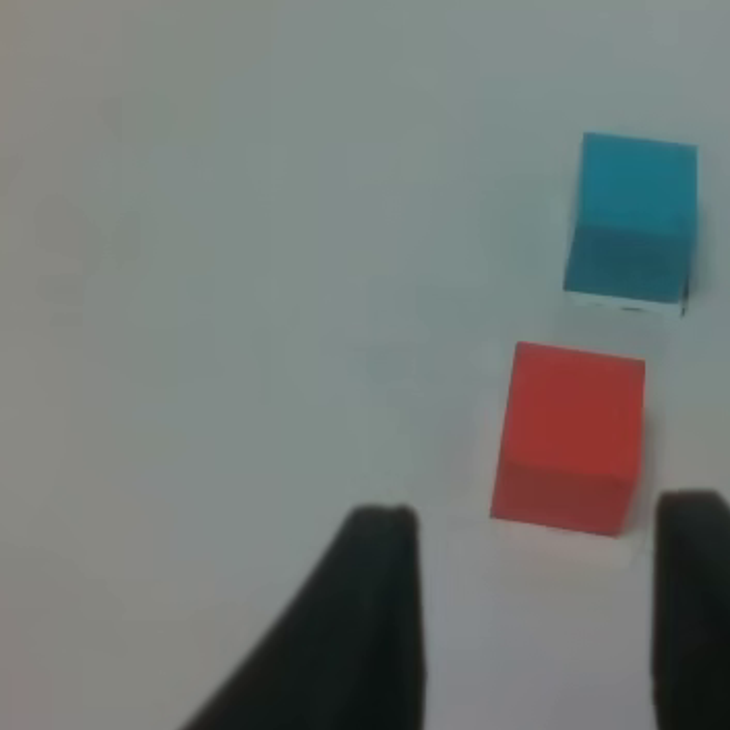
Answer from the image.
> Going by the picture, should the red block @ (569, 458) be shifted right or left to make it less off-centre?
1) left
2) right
1
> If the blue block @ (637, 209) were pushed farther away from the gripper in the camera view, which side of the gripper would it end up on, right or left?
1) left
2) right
2
